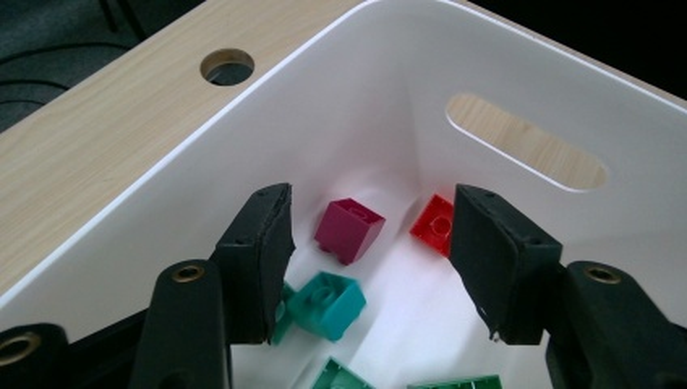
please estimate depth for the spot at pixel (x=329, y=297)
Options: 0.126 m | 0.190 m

0.190 m

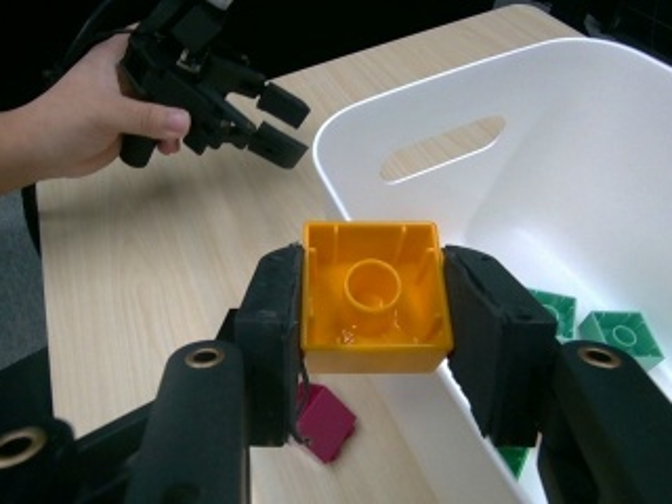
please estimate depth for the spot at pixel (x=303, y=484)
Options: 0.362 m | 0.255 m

0.255 m

